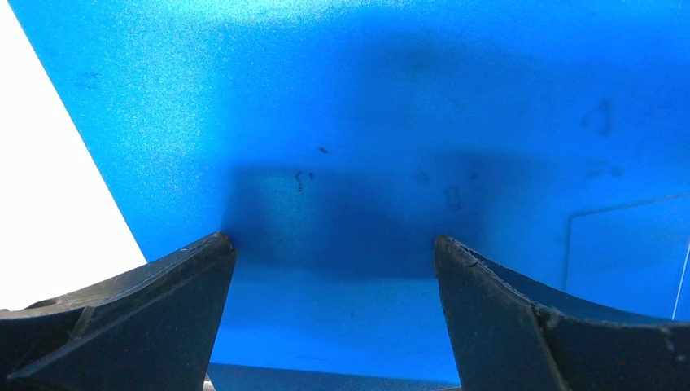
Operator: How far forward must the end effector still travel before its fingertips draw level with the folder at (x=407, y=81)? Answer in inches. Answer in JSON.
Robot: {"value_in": 1.2}
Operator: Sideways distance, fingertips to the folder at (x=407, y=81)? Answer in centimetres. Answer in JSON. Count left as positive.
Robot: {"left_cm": -2.7}
